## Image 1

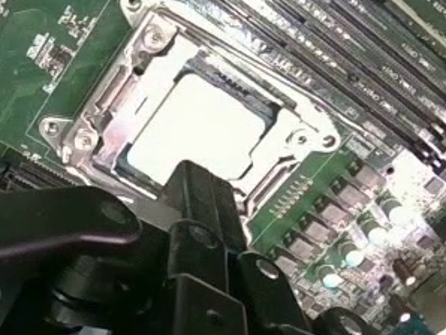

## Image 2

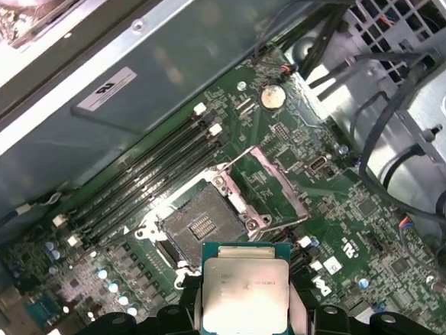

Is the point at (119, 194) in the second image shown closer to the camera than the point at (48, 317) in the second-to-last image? No
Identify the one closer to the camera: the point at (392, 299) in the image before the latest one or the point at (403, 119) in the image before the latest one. point at (403, 119) in the image before the latest one
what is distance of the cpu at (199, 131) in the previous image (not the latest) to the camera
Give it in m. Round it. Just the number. 0.23
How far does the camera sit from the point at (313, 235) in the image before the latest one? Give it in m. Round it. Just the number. 0.26
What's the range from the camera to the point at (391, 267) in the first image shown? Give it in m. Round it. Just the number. 0.28
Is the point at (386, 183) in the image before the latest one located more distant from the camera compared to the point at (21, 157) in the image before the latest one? Yes
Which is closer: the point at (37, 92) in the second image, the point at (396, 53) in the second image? point at (37, 92) in the second image
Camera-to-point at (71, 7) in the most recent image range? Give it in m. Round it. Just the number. 0.28
